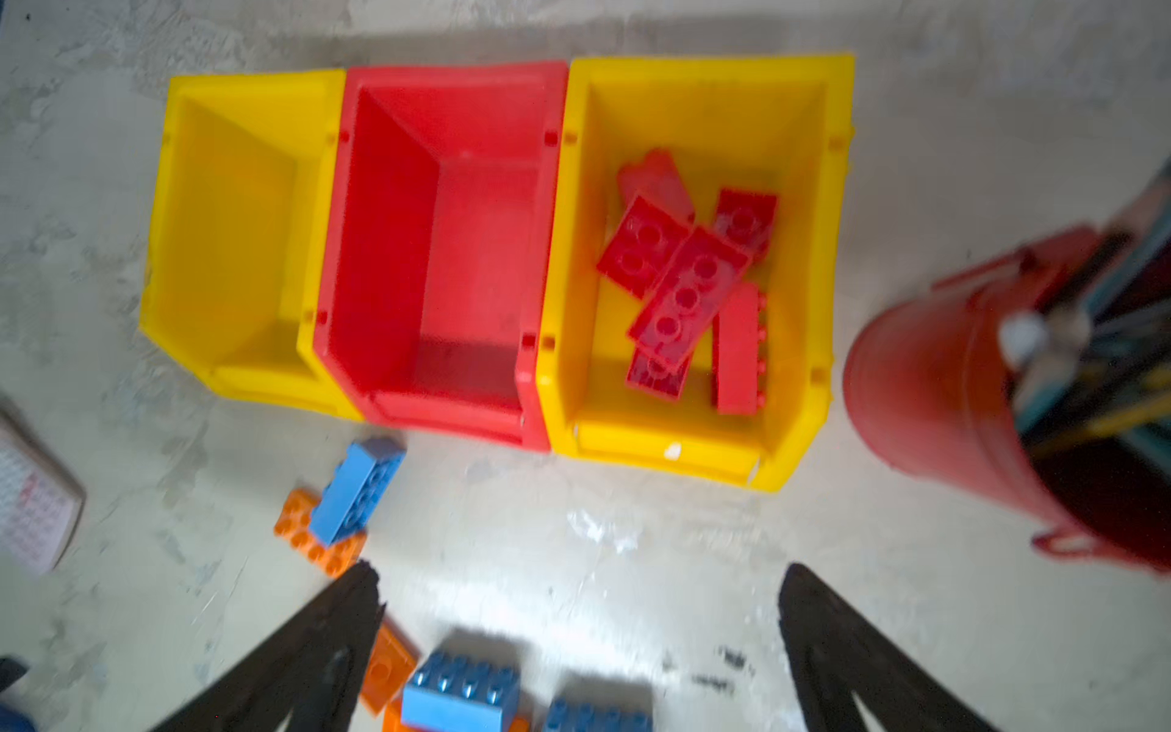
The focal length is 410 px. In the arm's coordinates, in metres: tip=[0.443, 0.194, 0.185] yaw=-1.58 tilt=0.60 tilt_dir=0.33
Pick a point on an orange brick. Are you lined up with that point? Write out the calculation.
Orange brick: at (335, 557)
Where the gripper would land if lowered vertically: (633, 475)
Offset right in the image ~ -0.205 m
Offset up in the image ~ -0.059 m
Image right, in the arm's axes = (cos(yaw), sin(yaw)) = (cos(-1.58), sin(-1.58)) = (-0.009, -1.000)
Image up, in the arm's axes = (-sin(yaw), cos(yaw)) = (1.000, -0.009)
Move = offset right * image right + offset up * image up = -0.205 * (-0.009, -1.000) + (-0.059) * (1.000, -0.009) = (-0.057, 0.206) m
Target = tip + move = (0.443, 0.194) + (-0.057, 0.206) = (0.386, 0.400) m
Length of the move = sqrt((-0.057)**2 + 0.206**2) = 0.214 m
Lined up (within 0.02 m)? 0.214 >= 0.02, so no
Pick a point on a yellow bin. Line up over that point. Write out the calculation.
Yellow bin: at (750, 120)
Where the gripper would land if lowered vertically: (633, 475)
Offset right in the image ~ 0.062 m
Offset up in the image ~ 0.168 m
Image right, in the arm's axes = (cos(yaw), sin(yaw)) = (cos(-1.58), sin(-1.58)) = (-0.009, -1.000)
Image up, in the arm's axes = (-sin(yaw), cos(yaw)) = (1.000, -0.009)
Move = offset right * image right + offset up * image up = 0.062 * (-0.009, -1.000) + 0.168 * (1.000, -0.009) = (0.167, -0.064) m
Target = tip + move = (0.443, 0.194) + (0.167, -0.064) = (0.610, 0.130) m
Length of the move = sqrt(0.167**2 + (-0.064)**2) = 0.179 m
Already lined up (within 0.02 m)? 0.179 >= 0.02, so no
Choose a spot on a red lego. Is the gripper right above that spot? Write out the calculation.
Red lego: at (709, 263)
Where the gripper would land if lowered vertically: (633, 475)
Offset right in the image ~ 0.043 m
Offset up in the image ~ 0.106 m
Image right, in the arm's axes = (cos(yaw), sin(yaw)) = (cos(-1.58), sin(-1.58)) = (-0.009, -1.000)
Image up, in the arm's axes = (-sin(yaw), cos(yaw)) = (1.000, -0.009)
Move = offset right * image right + offset up * image up = 0.043 * (-0.009, -1.000) + 0.106 * (1.000, -0.009) = (0.106, -0.044) m
Target = tip + move = (0.443, 0.194) + (0.106, -0.044) = (0.549, 0.150) m
Length of the move = sqrt(0.106**2 + (-0.044)**2) = 0.115 m
Lined up (within 0.02 m)? 0.115 >= 0.02, so no
